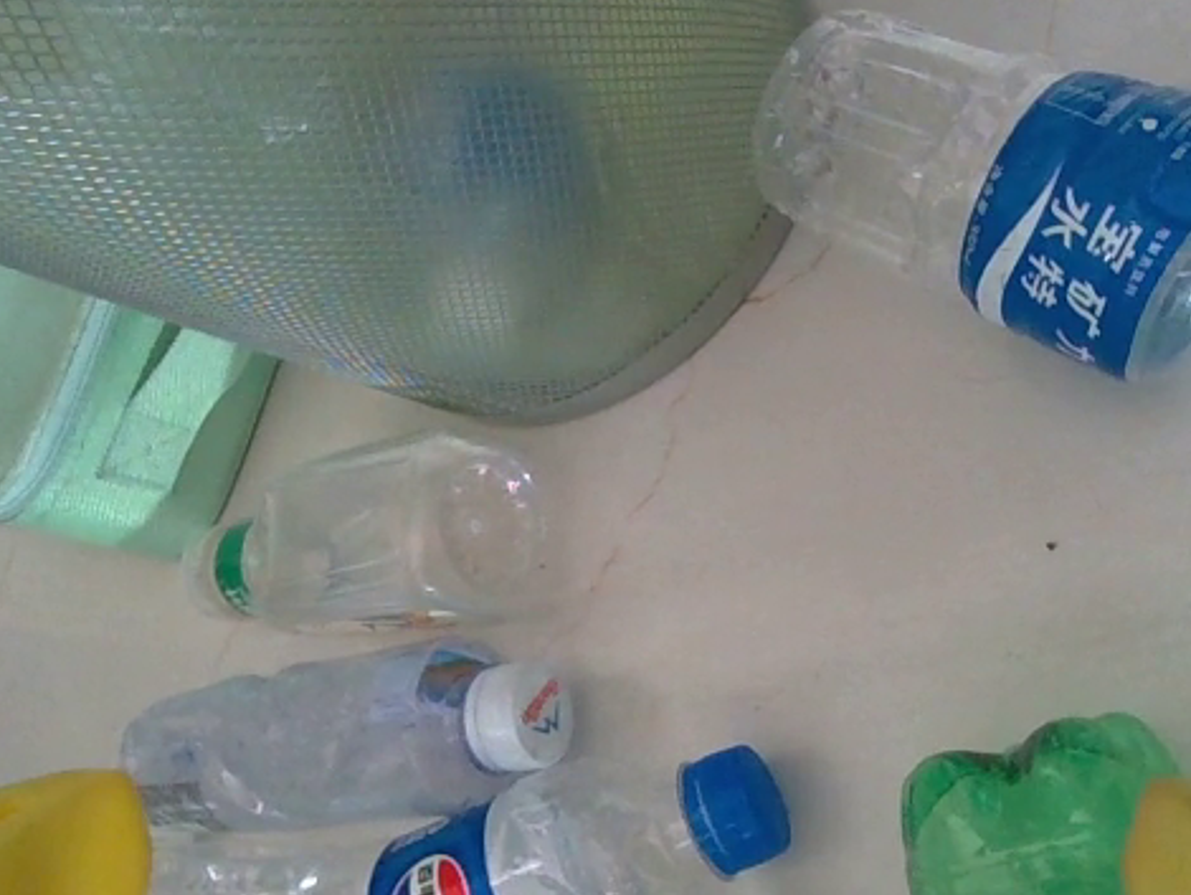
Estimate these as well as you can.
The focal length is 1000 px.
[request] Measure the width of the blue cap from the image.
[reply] 0.027 meters
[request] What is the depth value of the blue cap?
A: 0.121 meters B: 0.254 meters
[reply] B
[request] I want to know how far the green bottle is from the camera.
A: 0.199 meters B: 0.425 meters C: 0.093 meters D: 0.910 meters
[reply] A
